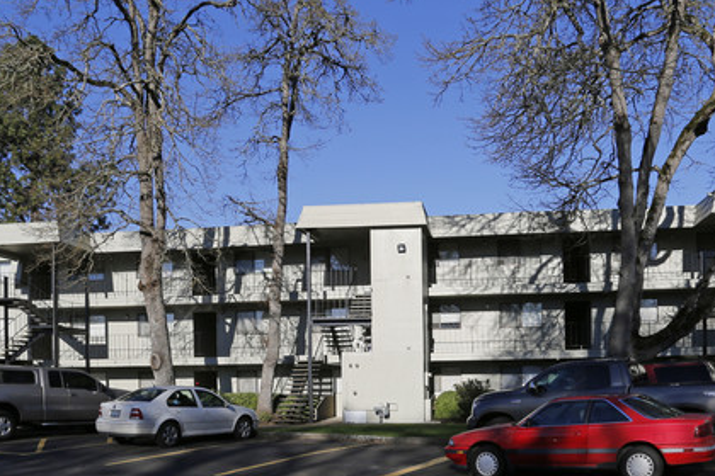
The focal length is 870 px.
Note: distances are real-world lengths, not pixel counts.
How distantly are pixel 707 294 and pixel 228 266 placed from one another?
67.3ft

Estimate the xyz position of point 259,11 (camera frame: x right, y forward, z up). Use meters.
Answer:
(-3.58, 32.21, 8.35)

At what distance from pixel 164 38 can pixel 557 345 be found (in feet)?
61.7

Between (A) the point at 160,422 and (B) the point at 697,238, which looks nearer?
(A) the point at 160,422

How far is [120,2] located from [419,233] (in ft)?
43.4

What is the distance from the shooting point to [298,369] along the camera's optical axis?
1357 inches

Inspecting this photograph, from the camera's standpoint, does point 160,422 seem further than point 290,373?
No

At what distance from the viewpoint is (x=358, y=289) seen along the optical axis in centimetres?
3385

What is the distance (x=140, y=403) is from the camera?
780 inches

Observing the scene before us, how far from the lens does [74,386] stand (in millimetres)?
24159

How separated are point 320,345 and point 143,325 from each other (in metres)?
8.49

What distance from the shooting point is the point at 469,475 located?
1434 cm

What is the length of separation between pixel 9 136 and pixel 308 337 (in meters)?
28.1

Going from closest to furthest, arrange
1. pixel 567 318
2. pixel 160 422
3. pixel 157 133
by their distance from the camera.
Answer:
pixel 160 422 → pixel 157 133 → pixel 567 318

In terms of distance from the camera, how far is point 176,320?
125 feet

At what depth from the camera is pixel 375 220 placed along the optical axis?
31945 millimetres

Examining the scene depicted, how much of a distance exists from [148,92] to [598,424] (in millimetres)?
21112

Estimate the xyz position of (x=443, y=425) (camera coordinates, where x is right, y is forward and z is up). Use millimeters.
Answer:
(2492, 24903, -5443)

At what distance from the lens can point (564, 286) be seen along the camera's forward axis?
108 ft

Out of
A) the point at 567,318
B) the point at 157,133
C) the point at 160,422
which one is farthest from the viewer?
the point at 567,318

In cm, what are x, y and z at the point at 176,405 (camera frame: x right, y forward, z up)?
(-419, 2033, -389)

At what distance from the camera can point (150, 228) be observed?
2905cm

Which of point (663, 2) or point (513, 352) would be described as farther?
point (513, 352)
